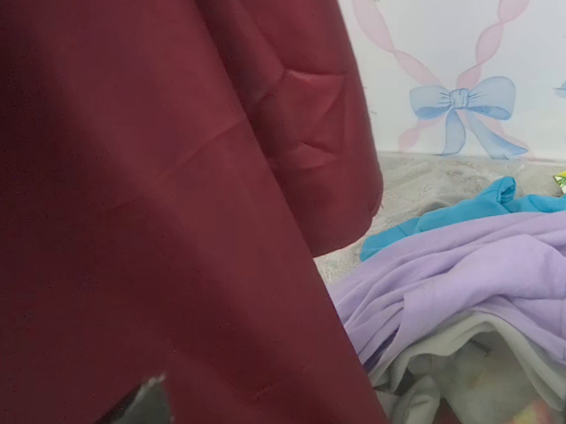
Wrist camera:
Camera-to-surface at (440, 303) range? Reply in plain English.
About 27.7 centimeters from the camera.
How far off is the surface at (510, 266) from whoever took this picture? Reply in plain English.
28.1 centimeters or so.
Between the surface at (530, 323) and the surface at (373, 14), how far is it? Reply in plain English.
Best guess: 40.3 centimeters.
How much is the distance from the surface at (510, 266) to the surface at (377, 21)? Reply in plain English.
36.0 centimeters
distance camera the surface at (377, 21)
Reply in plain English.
Depth: 51.5 centimeters.
